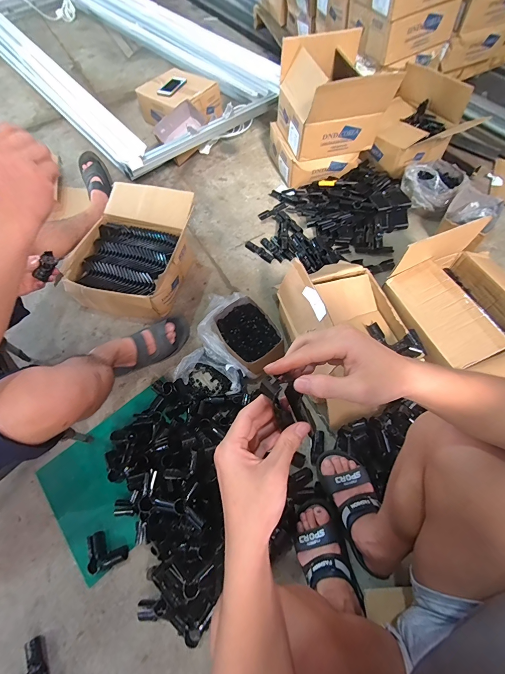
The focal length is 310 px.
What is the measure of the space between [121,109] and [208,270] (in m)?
1.228

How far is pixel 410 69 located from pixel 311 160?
560 millimetres

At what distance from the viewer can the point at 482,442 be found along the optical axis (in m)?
0.361

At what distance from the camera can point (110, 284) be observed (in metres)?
0.959

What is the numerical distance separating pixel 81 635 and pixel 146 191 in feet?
3.903

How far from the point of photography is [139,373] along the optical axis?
92.3 centimetres

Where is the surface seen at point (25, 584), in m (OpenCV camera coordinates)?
(-0.511, 0.559, 0.689)

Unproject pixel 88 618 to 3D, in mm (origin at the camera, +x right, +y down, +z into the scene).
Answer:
(-352, 602, 654)

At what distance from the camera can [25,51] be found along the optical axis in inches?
62.11

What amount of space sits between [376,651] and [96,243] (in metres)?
1.193

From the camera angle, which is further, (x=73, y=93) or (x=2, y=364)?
(x=73, y=93)

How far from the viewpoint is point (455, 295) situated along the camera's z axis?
2.602 ft

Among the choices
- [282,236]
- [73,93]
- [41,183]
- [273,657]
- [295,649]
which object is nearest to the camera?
[273,657]

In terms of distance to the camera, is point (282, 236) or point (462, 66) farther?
point (462, 66)

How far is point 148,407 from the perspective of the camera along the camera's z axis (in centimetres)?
84.5

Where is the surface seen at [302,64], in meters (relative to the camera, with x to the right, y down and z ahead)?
(0.169, -0.915, 1.025)

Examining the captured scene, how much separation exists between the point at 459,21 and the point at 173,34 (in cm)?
141.2

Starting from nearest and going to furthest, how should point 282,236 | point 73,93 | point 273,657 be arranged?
point 273,657 → point 282,236 → point 73,93

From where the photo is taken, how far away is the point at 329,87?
93.2 cm

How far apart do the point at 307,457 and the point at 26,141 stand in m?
0.812

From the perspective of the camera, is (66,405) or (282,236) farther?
(282,236)

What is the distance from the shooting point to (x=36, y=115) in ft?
5.310

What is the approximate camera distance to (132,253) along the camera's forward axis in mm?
1023
